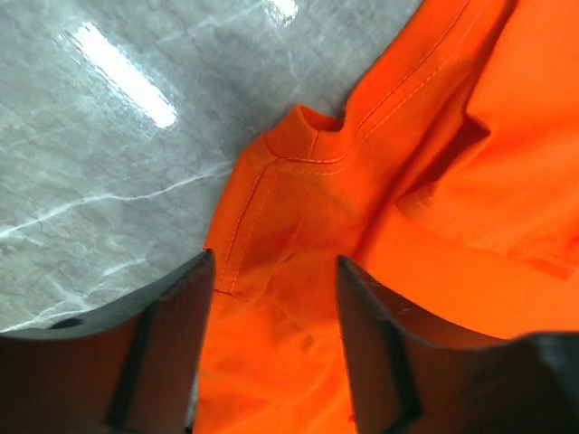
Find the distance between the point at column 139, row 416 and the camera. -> 79mm.
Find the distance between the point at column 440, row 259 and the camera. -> 234mm.
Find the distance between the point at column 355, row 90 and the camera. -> 177mm.
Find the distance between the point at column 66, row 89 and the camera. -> 159mm.
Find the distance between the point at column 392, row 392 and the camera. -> 69mm.
